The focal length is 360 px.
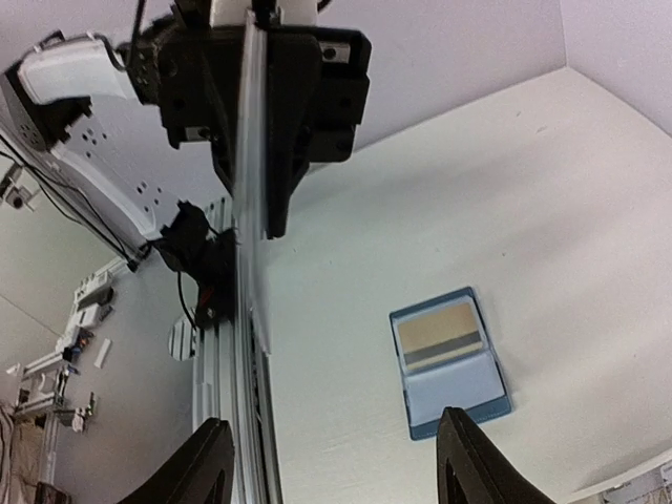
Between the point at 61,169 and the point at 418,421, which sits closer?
the point at 418,421

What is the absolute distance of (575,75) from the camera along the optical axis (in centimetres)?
54.1

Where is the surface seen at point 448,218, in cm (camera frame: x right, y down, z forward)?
(16.5, -4.7, 47.8)

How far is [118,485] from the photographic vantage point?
16.48 inches

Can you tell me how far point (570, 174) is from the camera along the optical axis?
425mm

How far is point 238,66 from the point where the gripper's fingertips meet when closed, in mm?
131

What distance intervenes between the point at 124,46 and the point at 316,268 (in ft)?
1.267

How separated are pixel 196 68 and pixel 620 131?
0.605 m

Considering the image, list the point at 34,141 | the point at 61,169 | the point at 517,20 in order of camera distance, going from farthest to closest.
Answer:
the point at 61,169 > the point at 517,20 > the point at 34,141

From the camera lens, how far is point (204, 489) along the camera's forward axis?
0.241 feet

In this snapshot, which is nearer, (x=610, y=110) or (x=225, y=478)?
(x=225, y=478)

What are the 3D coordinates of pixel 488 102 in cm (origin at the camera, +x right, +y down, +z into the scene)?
(30.1, -28.3, 59.6)

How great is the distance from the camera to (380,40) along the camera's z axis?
0.535 metres

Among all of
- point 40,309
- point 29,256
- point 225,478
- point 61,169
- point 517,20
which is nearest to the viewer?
point 225,478

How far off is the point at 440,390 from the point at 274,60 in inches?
12.90

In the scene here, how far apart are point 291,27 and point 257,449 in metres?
0.427

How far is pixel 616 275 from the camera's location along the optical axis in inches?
12.62

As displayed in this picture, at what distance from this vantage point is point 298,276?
21.09 inches

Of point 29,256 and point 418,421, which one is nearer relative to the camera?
point 418,421

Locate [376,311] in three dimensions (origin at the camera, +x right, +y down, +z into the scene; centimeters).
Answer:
(5.9, 7.3, 44.3)

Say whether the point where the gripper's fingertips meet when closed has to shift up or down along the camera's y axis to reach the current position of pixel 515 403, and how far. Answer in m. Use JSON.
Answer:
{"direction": "down", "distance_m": 0.097}

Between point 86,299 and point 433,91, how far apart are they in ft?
2.961

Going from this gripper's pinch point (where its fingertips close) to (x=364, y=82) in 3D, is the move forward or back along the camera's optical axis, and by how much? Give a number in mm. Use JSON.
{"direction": "forward", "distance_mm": 68}

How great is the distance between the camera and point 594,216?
37.4cm

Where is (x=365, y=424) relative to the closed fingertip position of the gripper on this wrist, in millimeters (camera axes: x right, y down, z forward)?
(41, 134, 266)

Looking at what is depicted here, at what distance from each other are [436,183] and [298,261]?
0.244 meters

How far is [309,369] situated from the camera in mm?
433
